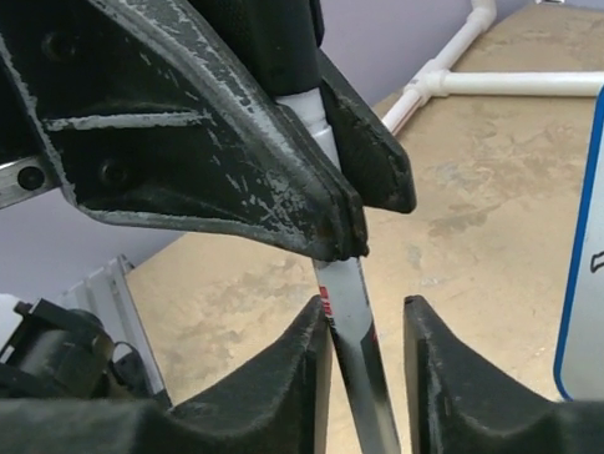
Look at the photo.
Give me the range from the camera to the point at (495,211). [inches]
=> 19.7 in
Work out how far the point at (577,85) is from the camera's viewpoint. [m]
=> 0.556 m
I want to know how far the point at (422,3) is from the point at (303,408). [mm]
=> 774 mm
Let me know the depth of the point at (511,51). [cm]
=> 70.7 cm
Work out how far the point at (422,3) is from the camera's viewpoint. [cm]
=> 75.8 cm
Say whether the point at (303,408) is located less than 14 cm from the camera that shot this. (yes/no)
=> Yes
